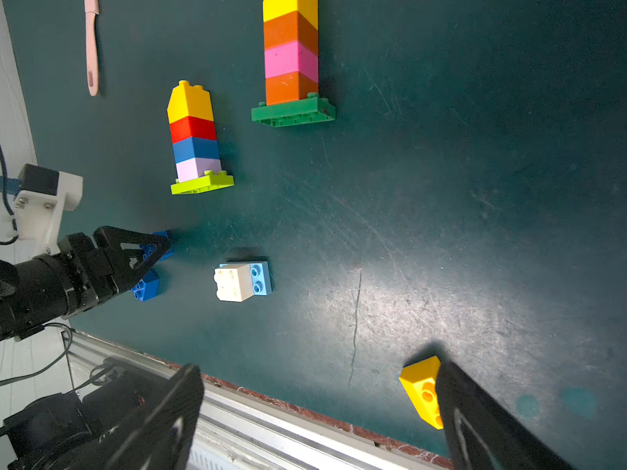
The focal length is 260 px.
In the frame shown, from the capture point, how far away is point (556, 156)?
0.515ft

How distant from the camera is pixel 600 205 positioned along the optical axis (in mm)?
151

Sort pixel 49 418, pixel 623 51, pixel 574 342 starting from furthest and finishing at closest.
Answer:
pixel 49 418
pixel 574 342
pixel 623 51

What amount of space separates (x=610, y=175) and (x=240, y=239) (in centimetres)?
28.9

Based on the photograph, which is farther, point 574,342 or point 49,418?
point 49,418

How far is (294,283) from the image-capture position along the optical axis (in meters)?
0.265

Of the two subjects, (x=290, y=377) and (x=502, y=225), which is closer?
(x=502, y=225)

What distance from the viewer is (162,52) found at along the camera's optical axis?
0.315 m

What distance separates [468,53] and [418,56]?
3.1cm

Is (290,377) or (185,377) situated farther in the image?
(290,377)

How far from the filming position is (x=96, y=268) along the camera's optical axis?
252 mm

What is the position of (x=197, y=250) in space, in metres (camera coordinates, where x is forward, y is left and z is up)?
(0.331, 0.145, -0.017)

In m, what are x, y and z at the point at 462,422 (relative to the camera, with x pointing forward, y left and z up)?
(0.078, -0.044, -0.051)

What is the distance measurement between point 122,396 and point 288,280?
1.183 ft

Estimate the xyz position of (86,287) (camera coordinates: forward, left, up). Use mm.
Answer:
(247, 214, -45)

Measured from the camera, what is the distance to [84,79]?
416 mm

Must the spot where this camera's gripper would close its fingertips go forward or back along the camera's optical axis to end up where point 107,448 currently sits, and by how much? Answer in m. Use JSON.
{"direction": "back", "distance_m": 0.033}

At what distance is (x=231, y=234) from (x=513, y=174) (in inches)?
10.17

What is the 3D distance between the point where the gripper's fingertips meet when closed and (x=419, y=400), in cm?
13.6

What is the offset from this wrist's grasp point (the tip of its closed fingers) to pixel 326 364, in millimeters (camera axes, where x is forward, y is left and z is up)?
(163, -12, -68)

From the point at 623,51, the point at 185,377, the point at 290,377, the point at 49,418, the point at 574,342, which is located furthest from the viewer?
the point at 49,418

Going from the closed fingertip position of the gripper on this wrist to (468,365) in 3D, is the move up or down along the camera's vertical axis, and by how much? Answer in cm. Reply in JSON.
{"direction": "down", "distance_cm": 4.1}

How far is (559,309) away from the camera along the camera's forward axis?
0.166 m

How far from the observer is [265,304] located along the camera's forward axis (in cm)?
28.8

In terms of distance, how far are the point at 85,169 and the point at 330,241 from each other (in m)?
0.477

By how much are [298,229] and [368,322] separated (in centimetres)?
10.1

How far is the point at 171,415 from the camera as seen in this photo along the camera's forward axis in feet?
0.244
